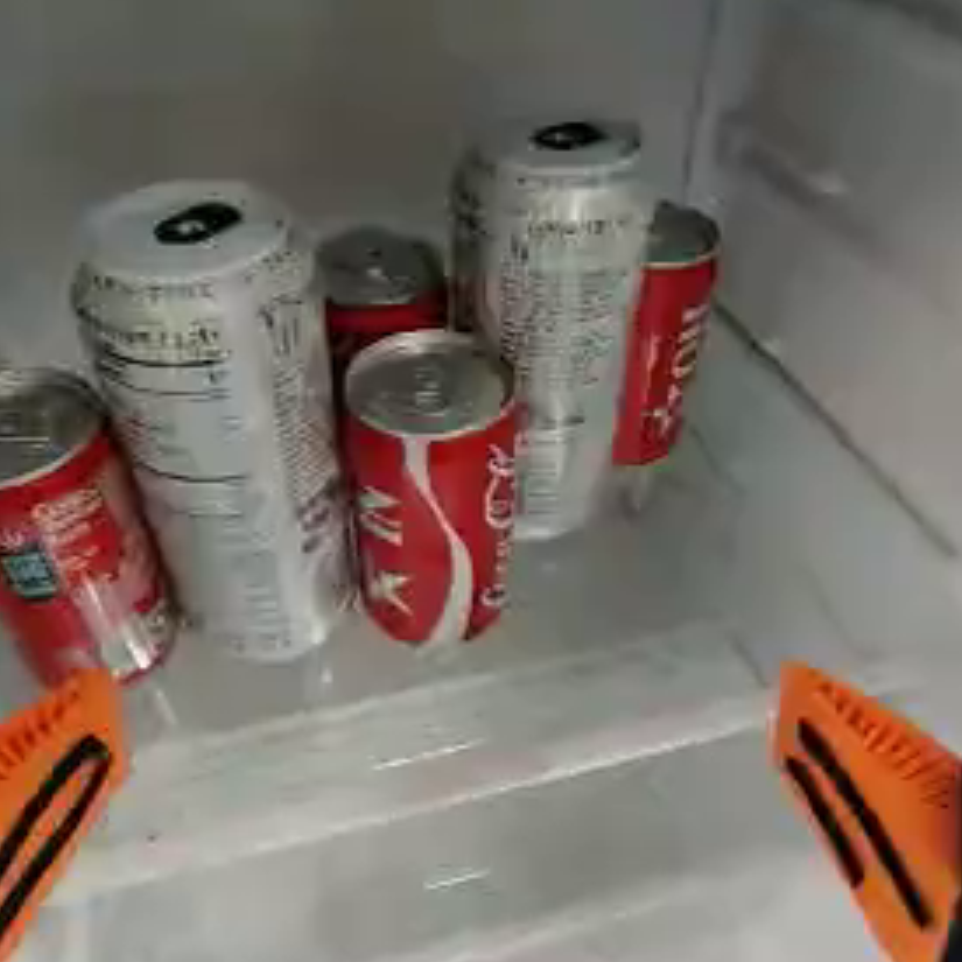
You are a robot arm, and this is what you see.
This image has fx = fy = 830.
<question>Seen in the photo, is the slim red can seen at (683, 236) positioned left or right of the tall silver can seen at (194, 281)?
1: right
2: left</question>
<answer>1</answer>
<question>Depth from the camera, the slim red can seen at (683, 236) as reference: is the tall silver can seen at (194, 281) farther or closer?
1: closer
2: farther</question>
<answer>1</answer>
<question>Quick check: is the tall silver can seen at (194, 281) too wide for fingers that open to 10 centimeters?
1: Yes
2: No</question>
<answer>2</answer>
